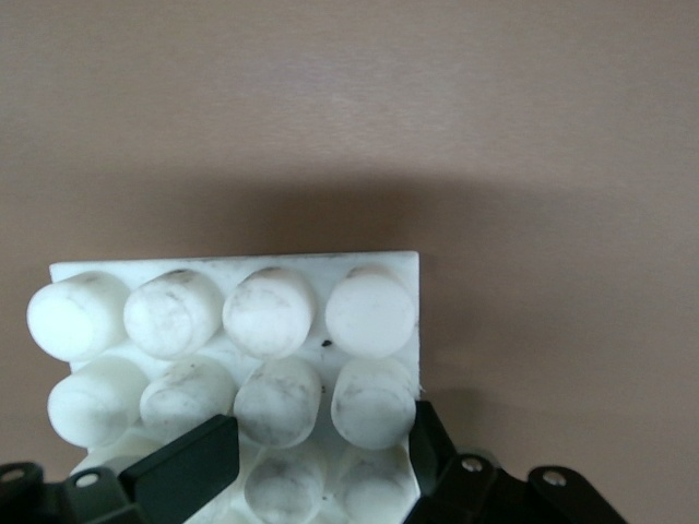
Question: Camera-to-studs at (311, 459) range? I need it in millimetres. Roughly is fine. Answer in a sentence.
Answer: The camera is separated from the studs at (311, 459) by 153 mm.

Question: need distance the point at (457, 103) to the studs at (311, 459)
I need it in millimetres. Roughly is fine. Answer in a sentence.
Answer: The distance separating the point at (457, 103) and the studs at (311, 459) is roughly 133 mm.

Question: distance from camera to the point at (457, 103)? I need it in millimetres. Roughly is fine. Answer in a sentence.
Answer: Relative to the camera, the point at (457, 103) sits at a depth of 134 mm.

Question: I need to know: is the point at (348, 485) over 84 mm from the camera?
Answer: yes

Question: what is distance of the point at (249, 179) to the camera
I need it in millimetres. Roughly is fine. Answer in a sentence.
Answer: The distance between the lens and the point at (249, 179) is 143 mm.

Question: Would the point at (52, 318) be more than 100 mm from the camera in this shot?
Answer: yes

